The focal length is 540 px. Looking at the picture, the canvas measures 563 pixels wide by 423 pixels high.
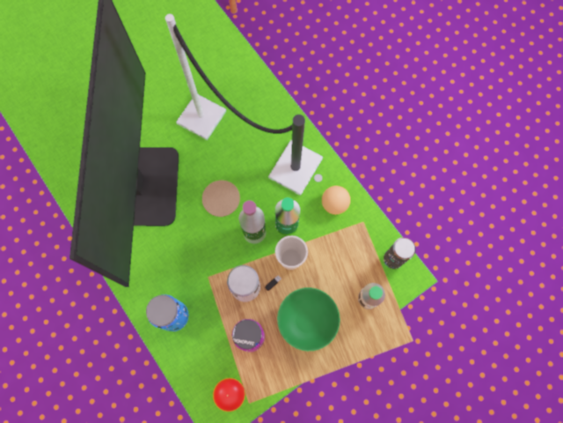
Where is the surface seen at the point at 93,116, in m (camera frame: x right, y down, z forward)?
(-0.358, -0.180, 1.026)

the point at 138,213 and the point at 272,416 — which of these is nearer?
the point at 138,213

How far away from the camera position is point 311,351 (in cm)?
126.1

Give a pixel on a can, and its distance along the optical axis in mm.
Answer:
[399,253], 1249 mm

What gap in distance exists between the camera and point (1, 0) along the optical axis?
5.241 ft

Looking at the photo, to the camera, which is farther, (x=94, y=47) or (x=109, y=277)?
(x=109, y=277)

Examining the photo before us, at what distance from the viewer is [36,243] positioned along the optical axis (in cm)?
202.6

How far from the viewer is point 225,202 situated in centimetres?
142.0

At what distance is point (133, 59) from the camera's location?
1298 millimetres

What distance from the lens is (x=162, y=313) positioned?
120.0cm

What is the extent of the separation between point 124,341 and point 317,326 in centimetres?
90.1

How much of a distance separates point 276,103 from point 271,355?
67.9 cm

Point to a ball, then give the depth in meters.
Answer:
(335, 200), 1.351 meters

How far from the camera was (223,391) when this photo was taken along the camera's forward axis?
123.0cm

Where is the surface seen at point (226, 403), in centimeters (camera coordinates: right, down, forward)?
(-12.5, 43.5, 122.4)

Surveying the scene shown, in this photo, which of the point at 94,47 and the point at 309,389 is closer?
the point at 94,47

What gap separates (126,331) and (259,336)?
90.9 cm

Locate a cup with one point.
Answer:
[291,252]

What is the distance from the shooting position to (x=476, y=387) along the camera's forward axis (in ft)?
6.178

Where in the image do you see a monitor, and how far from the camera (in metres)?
(118, 158), 1.180 metres

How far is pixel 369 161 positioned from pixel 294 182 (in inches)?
30.28
